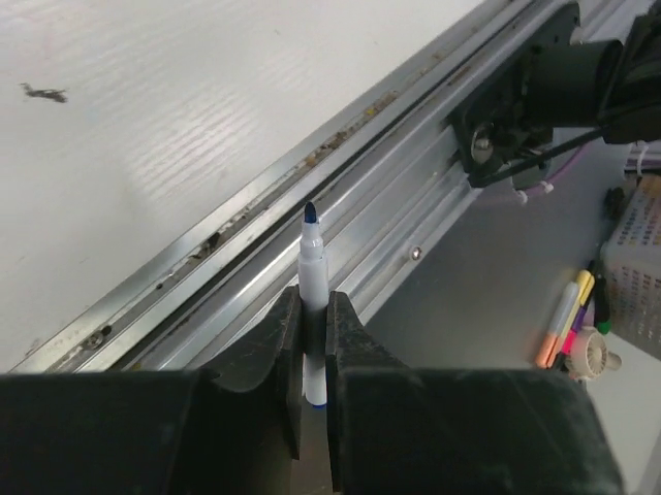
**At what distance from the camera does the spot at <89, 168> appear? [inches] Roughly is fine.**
Roughly 6 in.

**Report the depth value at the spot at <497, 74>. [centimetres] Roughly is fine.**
The camera is 30 cm from the spot at <497, 74>.

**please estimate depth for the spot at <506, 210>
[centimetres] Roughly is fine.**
The depth is 38 cm.

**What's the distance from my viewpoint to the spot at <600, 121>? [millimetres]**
276 mm from the camera.

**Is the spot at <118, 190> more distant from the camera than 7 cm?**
yes

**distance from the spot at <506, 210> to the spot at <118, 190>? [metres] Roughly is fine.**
Estimated: 0.33 m.

